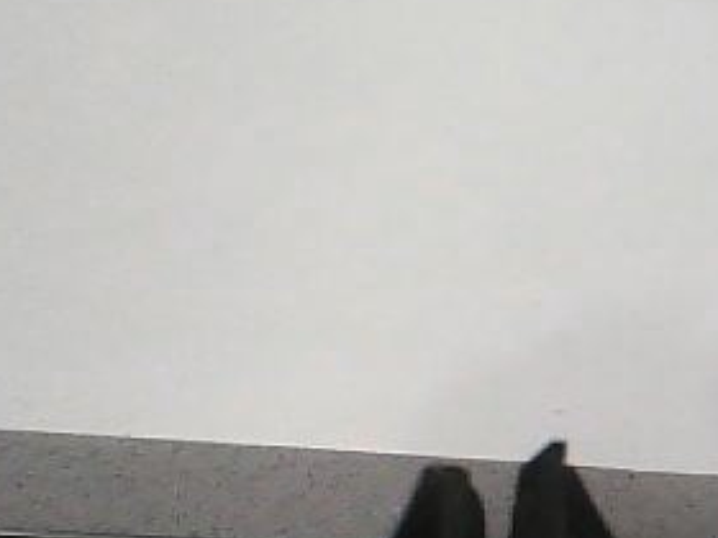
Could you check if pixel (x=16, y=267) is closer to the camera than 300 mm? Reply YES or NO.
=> NO
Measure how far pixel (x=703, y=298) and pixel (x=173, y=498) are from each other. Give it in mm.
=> 244 mm
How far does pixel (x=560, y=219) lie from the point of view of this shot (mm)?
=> 548 mm
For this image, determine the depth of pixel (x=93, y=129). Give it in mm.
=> 535 mm
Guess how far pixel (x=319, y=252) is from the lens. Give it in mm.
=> 552 mm
